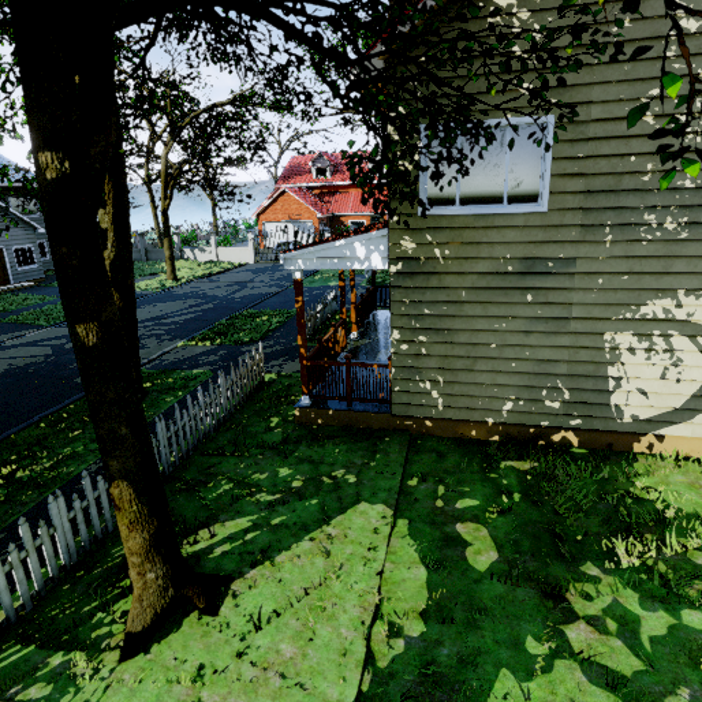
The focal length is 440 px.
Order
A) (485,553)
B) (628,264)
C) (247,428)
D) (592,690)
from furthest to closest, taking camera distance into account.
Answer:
(247,428) > (628,264) > (485,553) > (592,690)

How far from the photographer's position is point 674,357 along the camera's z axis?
22.9ft

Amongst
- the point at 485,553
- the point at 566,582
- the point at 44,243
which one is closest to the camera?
the point at 566,582

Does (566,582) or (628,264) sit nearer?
(566,582)

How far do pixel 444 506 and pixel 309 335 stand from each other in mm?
8940

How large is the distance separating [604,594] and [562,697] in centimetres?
139

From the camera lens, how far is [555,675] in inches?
171

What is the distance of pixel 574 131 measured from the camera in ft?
20.4

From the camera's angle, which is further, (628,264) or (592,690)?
(628,264)

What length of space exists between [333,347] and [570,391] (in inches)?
213

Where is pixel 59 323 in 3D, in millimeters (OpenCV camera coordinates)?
(-12310, -1266, 18567)

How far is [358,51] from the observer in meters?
3.70

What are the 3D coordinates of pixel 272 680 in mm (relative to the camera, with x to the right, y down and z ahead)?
(-741, 3093, 4405)

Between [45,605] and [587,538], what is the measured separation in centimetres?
672

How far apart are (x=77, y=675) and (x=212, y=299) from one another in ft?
61.4

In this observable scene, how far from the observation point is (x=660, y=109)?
19.3ft

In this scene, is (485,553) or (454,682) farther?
(485,553)

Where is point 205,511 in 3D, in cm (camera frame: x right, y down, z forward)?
(-217, 236, 676)

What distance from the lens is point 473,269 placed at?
23.7 ft

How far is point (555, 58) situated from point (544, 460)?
20.0 feet

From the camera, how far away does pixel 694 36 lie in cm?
553

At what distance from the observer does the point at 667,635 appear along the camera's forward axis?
15.2ft

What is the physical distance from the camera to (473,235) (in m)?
7.05
